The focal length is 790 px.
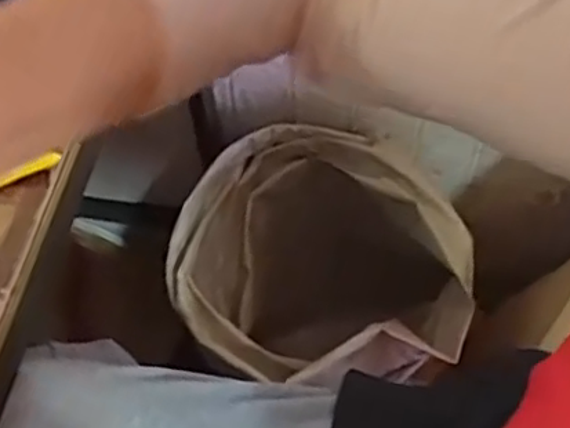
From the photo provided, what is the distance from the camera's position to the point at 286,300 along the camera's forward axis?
107.9 centimetres

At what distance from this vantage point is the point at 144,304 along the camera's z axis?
1315 millimetres

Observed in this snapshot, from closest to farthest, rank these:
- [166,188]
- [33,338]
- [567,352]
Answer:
[567,352], [166,188], [33,338]

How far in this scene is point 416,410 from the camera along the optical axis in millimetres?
583

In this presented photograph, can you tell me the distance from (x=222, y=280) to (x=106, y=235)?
14.16 inches

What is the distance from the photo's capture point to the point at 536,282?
1.099 m

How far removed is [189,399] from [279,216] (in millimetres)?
431

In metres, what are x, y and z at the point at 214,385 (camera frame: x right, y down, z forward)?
(-0.050, 0.121, 0.557)

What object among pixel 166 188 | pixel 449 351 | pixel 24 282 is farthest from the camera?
pixel 166 188

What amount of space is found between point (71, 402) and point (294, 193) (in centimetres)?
45.7

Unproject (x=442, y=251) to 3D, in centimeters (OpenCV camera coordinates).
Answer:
(16.9, 4.1, 86.1)

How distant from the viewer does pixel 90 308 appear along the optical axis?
1.303 m

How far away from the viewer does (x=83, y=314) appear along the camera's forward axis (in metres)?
1.306

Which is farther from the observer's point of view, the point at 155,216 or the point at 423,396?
the point at 155,216

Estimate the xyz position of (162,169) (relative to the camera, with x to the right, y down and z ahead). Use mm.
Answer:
(-172, -63, 1102)

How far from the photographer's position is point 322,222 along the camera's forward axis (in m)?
0.952

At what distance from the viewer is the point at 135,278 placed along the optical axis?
128.5 cm

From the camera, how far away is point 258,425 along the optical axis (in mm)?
534

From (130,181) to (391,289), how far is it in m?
0.401

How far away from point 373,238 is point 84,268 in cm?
51.6

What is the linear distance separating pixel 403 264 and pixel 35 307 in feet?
2.027

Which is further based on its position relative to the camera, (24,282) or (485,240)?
(485,240)

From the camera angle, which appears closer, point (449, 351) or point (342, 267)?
point (449, 351)
